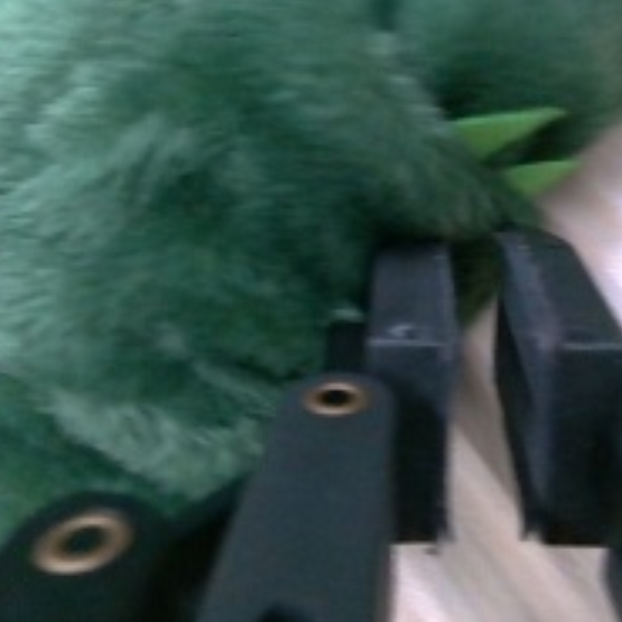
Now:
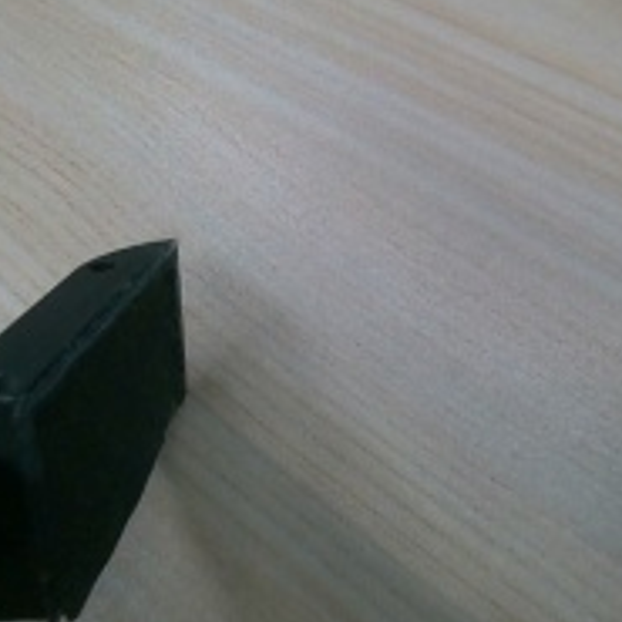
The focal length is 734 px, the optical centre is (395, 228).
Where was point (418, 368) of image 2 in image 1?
out of view
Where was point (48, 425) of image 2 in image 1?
on the gripper
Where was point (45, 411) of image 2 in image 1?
on the gripper
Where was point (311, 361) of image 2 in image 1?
out of view
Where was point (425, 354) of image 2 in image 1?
out of view
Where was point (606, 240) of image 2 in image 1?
out of view
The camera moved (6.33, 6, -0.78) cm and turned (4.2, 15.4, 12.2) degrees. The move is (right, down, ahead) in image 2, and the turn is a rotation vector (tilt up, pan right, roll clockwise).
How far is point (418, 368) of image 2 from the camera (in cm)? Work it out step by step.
Match in image 1: out of view, so can't triangulate
Estimated depth ≈ 10.6 cm
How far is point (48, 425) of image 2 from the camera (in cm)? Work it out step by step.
Match in image 1: it moves with the camera, so can't triangulate
Estimated depth ≈ 6.0 cm
